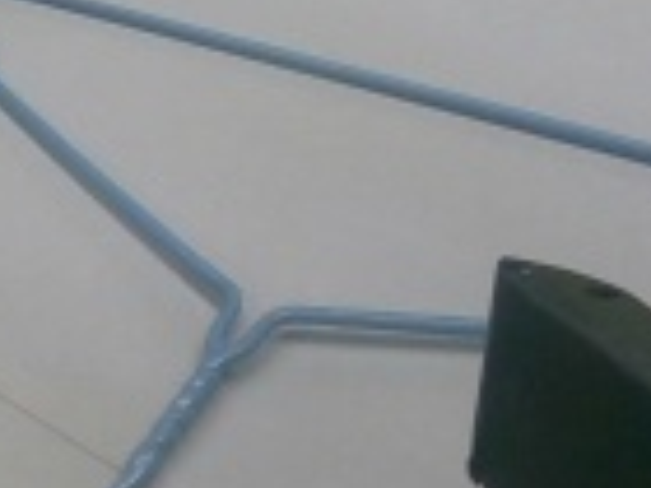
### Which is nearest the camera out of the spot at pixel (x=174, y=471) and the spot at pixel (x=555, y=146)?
the spot at pixel (x=174, y=471)

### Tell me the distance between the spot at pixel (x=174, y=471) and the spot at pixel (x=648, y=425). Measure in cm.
14.4 centimeters

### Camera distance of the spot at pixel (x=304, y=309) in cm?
24.1 centimeters

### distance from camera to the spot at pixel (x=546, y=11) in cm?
34.2 centimeters

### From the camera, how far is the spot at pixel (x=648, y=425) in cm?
8.2 centimeters

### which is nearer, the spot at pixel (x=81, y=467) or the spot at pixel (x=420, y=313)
the spot at pixel (x=81, y=467)

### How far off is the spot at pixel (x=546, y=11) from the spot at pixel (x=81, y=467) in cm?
21.5 centimeters

